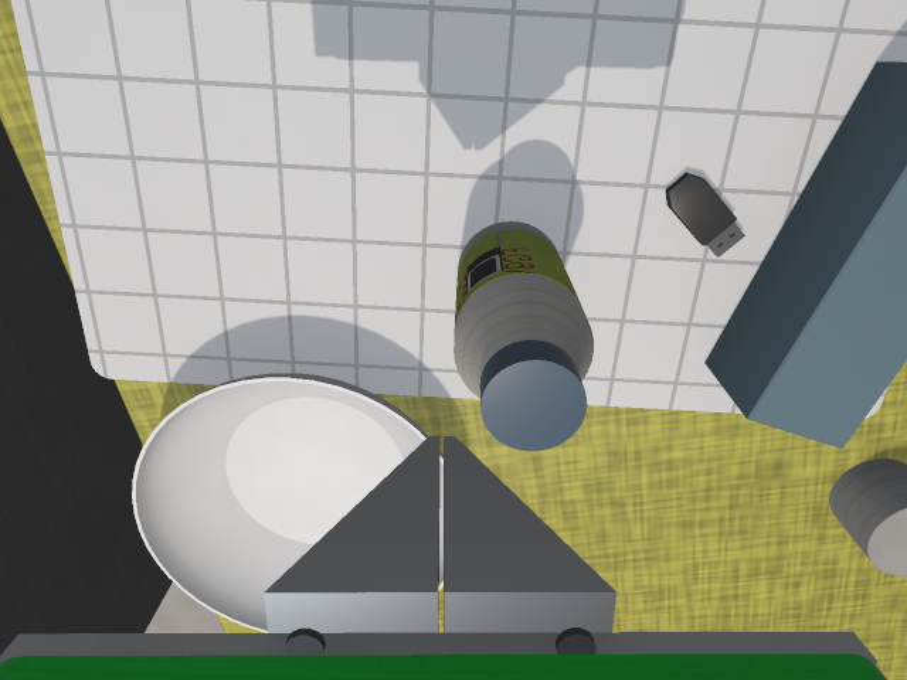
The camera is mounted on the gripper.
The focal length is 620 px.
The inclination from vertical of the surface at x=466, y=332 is 23°.
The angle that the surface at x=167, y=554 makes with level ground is 72°.
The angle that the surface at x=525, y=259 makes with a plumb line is 0°.
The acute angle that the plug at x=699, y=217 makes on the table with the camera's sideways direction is 45°.
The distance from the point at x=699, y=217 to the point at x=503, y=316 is 122 millimeters.
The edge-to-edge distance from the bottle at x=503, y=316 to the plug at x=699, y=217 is 50 millimeters.
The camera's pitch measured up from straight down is 25°.
